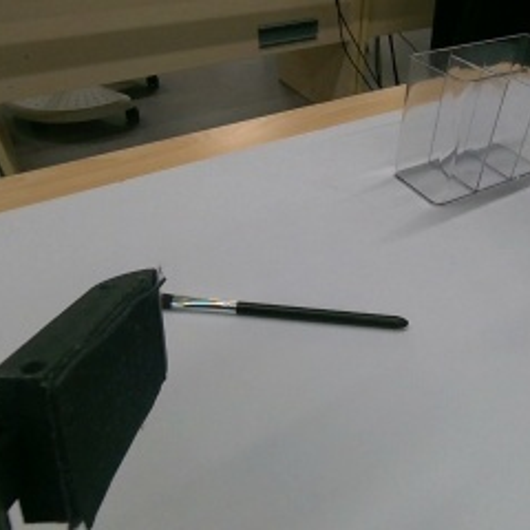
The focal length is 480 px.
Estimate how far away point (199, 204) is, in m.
0.382
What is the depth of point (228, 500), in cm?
20.9
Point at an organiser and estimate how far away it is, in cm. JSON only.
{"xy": [484, 91], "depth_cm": 33.2}
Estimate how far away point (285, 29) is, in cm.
153.4
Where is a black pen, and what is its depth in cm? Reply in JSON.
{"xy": [179, 303], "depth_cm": 29.8}
